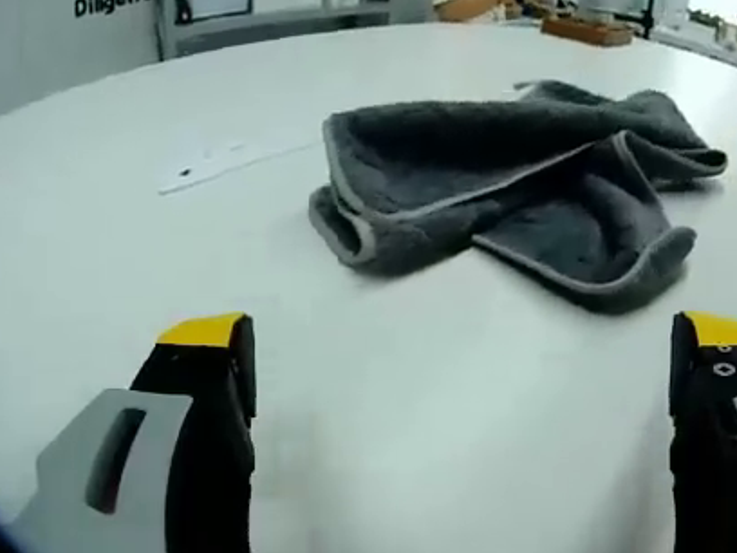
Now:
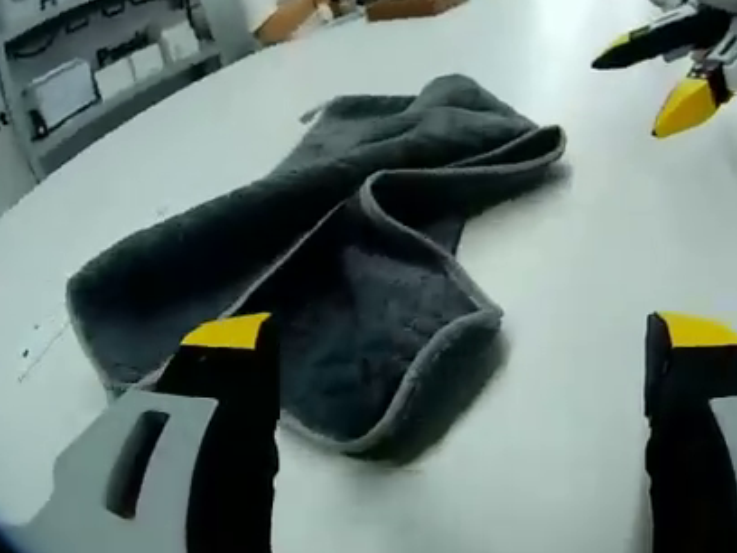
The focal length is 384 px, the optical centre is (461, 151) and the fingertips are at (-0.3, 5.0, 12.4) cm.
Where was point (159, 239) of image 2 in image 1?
[438, 114]
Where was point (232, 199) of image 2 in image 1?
[503, 108]
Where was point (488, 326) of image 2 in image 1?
[689, 244]
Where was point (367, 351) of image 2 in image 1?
[608, 238]
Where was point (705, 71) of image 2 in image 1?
out of view
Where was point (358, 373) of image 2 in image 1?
[596, 251]
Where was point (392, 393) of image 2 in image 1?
[630, 263]
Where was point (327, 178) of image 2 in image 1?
[595, 122]
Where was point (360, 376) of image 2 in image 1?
[597, 253]
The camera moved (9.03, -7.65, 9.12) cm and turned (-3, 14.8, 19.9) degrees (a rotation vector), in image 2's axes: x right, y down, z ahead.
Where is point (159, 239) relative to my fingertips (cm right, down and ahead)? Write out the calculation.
In image 1: (438, 114)
Lens distortion: too large to triangulate
Estimated depth ≈ 16.3 cm
Right of the camera ≈ -17.0 cm
Down from the camera ≈ 5.0 cm
From the fingertips = (right, down, depth) − fingertips = (-17.0, 5.0, 16.3) − (-0.3, 5.0, 12.4) = (-16.7, 0.0, 3.9) cm
Between the fingers? no
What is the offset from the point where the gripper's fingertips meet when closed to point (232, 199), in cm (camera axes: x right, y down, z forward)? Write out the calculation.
In image 1: (503, 108)
Lens distortion: too large to triangulate
Estimated depth ≈ 18.9 cm
Right of the camera ≈ -13.0 cm
Down from the camera ≈ 2.7 cm
From the fingertips = (right, down, depth) − fingertips = (-13.0, 2.7, 18.9) − (-0.3, 5.0, 12.4) = (-12.7, -2.3, 6.5) cm
Between the fingers? no
